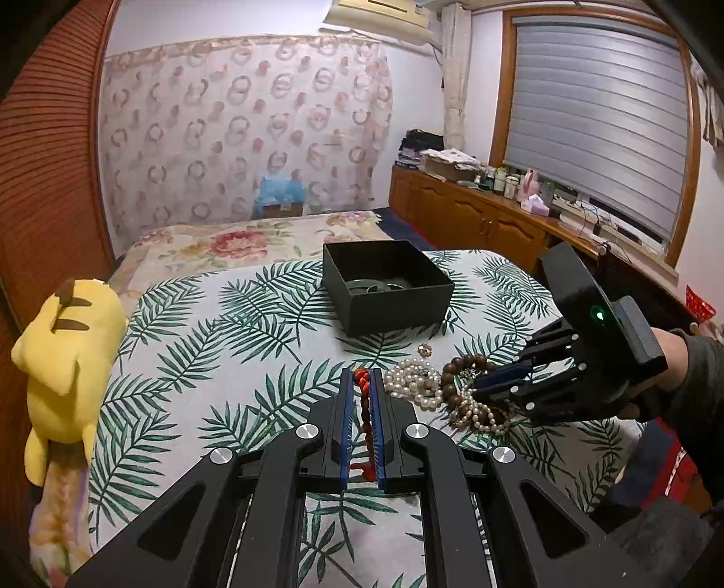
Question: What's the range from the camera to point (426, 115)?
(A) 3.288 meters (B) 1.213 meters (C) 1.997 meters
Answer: C

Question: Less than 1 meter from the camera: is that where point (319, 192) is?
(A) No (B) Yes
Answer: A

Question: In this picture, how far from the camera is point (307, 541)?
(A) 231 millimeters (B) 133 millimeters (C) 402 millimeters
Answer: B

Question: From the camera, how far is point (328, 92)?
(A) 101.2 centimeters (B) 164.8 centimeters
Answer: B

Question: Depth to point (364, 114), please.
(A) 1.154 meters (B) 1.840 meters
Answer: B

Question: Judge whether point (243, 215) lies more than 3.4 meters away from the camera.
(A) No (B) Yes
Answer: A

